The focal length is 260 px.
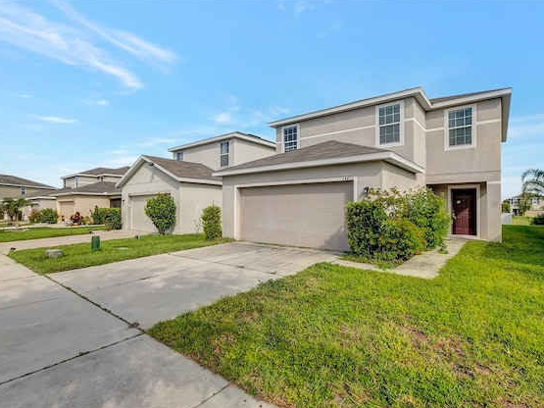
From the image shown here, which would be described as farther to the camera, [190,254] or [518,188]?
[518,188]

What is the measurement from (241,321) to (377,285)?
2802mm

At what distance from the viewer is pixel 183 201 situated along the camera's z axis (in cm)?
1446

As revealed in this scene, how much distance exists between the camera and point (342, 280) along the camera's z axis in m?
5.38

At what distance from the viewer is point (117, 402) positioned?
7.11 ft

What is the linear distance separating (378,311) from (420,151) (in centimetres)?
976

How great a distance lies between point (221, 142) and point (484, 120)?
48.7 ft

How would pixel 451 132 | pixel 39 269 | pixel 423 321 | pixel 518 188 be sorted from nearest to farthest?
pixel 423 321 → pixel 39 269 → pixel 451 132 → pixel 518 188

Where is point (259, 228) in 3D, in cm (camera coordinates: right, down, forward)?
(-52, 100, 1091)

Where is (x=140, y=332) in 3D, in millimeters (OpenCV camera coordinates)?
(-1671, 1643, 3372)

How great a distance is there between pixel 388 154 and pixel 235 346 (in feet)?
22.6

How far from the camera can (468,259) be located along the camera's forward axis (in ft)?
24.0

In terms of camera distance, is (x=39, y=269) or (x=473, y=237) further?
(x=473, y=237)

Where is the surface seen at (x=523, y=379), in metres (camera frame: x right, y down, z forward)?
(2.27, 1.58, 2.31)

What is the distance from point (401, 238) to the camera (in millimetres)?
6829

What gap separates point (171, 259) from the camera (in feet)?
26.0

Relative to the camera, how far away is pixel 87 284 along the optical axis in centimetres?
550

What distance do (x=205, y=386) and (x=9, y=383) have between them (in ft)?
5.95

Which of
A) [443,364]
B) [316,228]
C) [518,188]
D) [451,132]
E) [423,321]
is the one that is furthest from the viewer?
[518,188]

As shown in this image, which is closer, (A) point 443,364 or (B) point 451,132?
(A) point 443,364

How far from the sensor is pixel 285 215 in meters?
10.1

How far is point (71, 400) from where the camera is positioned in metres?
2.21

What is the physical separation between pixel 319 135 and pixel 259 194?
16.3ft
